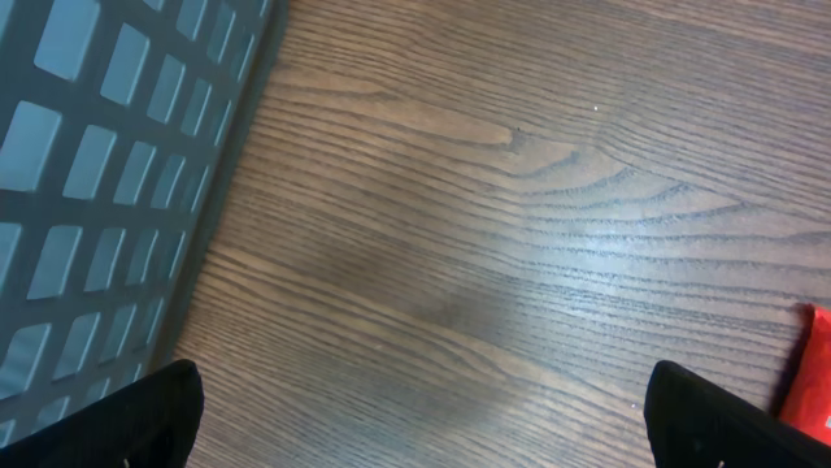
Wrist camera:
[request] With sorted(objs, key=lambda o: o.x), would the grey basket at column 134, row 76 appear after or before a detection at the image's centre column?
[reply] before
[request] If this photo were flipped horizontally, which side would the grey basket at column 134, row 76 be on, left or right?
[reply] right
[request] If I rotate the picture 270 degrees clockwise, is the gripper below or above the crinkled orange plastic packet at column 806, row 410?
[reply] below
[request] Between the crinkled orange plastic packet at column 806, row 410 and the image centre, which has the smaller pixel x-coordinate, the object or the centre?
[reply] the centre
